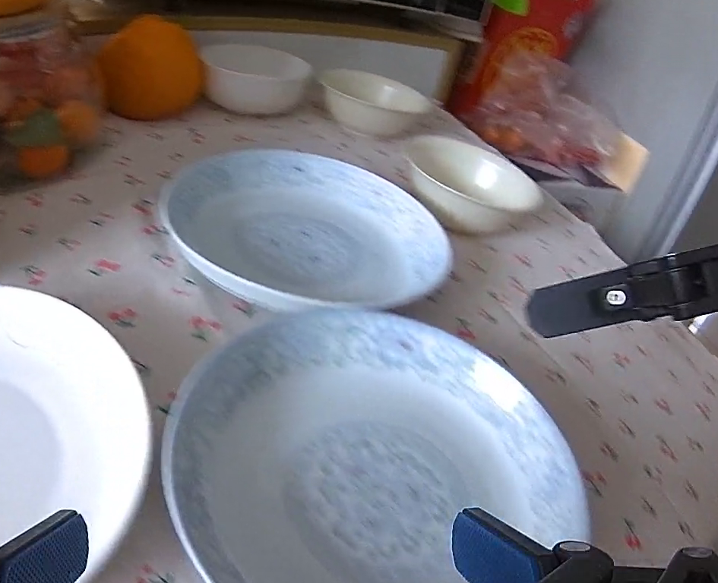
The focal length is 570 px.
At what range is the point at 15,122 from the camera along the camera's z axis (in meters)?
0.319

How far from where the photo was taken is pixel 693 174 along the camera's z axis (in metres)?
0.817

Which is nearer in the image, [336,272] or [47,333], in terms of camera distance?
[47,333]

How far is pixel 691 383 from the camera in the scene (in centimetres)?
37.4

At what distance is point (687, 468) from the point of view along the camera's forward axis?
0.299 metres

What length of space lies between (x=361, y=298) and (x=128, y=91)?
11.26 inches

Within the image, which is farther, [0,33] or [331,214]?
[331,214]

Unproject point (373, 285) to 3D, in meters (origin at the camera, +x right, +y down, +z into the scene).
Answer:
(0.009, -0.004, 0.343)

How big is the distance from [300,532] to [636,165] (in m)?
0.939

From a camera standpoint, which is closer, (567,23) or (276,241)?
(276,241)

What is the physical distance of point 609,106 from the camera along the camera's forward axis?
0.929m

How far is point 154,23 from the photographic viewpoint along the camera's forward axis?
42.7 cm

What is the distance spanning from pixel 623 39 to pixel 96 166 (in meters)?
0.912

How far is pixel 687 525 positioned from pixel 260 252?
301 mm

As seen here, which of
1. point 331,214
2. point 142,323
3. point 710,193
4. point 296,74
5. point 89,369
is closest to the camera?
point 89,369

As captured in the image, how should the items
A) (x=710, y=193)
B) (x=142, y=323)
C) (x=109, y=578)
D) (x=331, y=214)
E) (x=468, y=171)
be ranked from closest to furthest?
(x=109, y=578), (x=142, y=323), (x=331, y=214), (x=468, y=171), (x=710, y=193)

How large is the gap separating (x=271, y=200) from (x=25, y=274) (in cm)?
17.2

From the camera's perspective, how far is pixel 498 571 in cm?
10.9

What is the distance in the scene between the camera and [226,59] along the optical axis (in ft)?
1.744

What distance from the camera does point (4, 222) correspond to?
0.306 m

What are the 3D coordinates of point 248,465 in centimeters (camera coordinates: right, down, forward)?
(-4.4, 7.0, 21.6)

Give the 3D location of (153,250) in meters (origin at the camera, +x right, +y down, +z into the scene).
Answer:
(-0.119, -0.026, 0.316)

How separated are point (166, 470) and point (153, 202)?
0.744 feet
